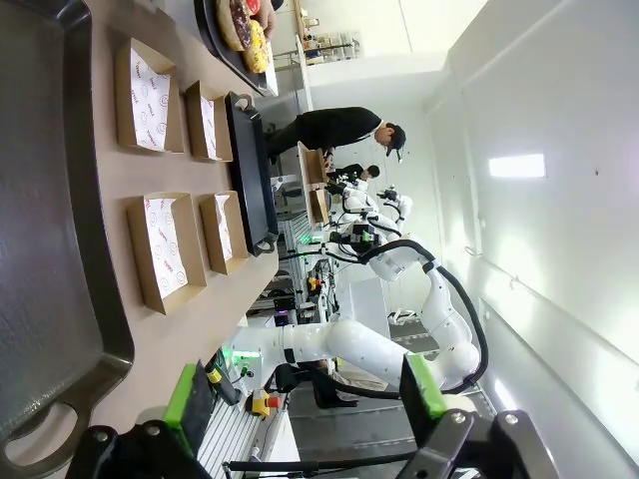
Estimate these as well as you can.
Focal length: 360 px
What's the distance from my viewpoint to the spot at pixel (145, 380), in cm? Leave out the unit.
38
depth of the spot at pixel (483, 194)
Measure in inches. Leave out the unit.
135
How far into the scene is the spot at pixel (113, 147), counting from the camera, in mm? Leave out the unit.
379
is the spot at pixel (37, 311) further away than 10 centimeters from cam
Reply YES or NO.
YES.
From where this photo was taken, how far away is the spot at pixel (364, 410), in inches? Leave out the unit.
153
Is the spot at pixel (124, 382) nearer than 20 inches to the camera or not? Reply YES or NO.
YES.
